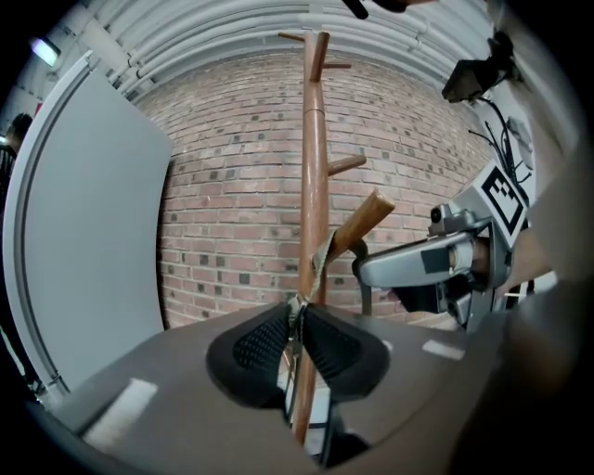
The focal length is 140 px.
(1) Depth to the surface at (275,201), please. (Unit: millimeters) A rough figure will do.
Solution: 499
(2) What's the depth of the surface at (272,233) in this frame, in millimeters? A rough figure will do.
Solution: 496
(3) I'd like the distance from the camera to the surface at (328,333). (Unit: millimeters) A rough figure will do.
Solution: 78
(4) depth of the surface at (200,198)
(Unit: millimeters) A rough figure will do.
Solution: 506
(5) what is distance between the surface at (352,165) and the surface at (275,201)
(Unit: millimeters) A rough figure will do.
Solution: 354
(6) Depth to the surface at (180,189), please. (Unit: millimeters) A rough figure will do.
Solution: 509
(7) How far is the surface at (268,229) from the surface at (200,198), in millimeters? A rough figure will do.
Solution: 326
(8) the camera and the surface at (268,229) less than 1000 millimeters apart?
Solution: yes
